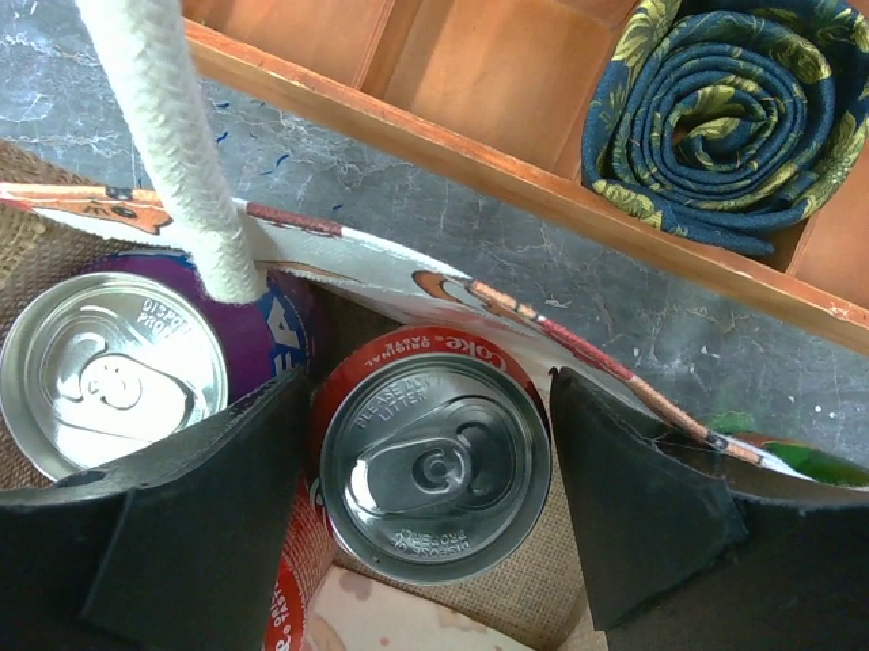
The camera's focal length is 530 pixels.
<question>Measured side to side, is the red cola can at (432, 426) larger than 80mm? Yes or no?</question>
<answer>no</answer>
